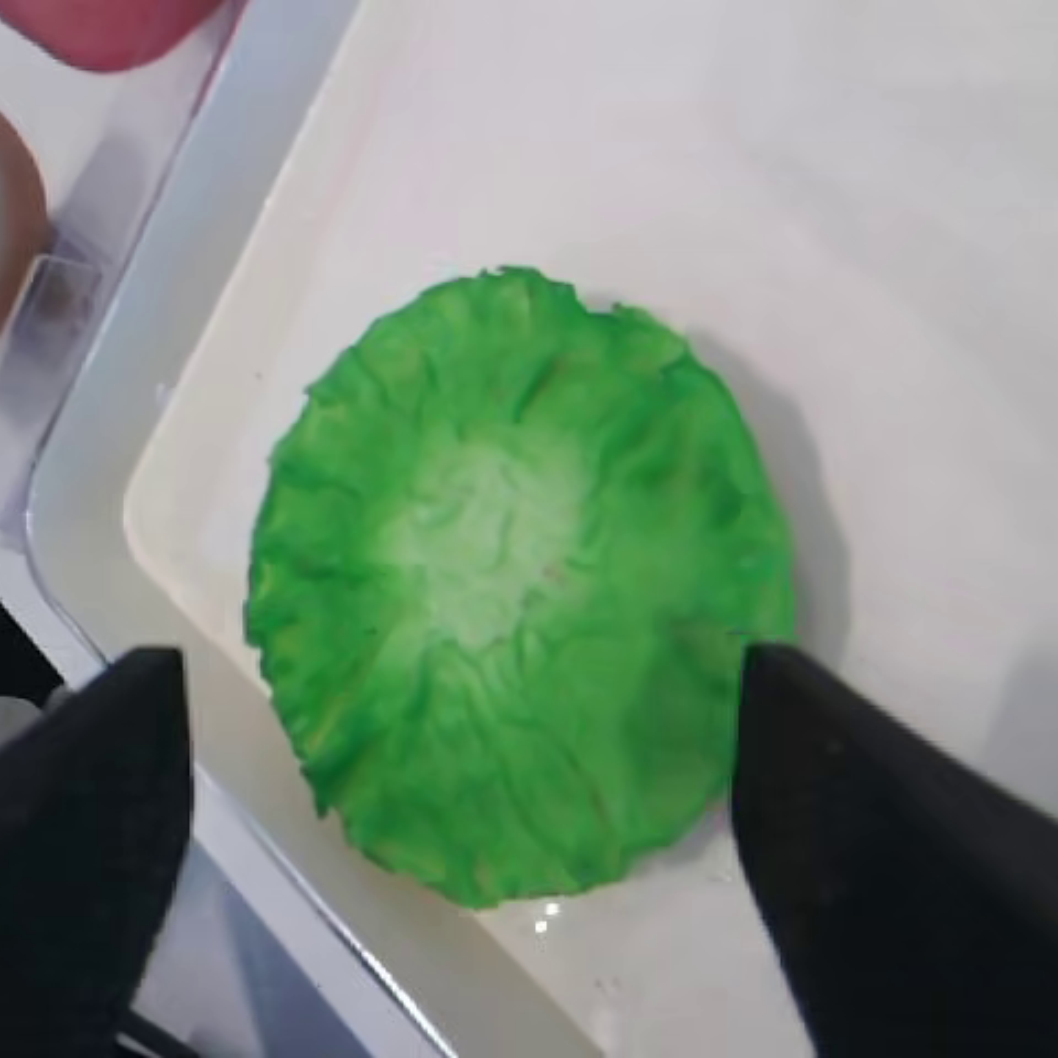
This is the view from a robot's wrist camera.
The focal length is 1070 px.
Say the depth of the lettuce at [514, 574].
198 mm.
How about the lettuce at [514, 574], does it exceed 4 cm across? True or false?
true
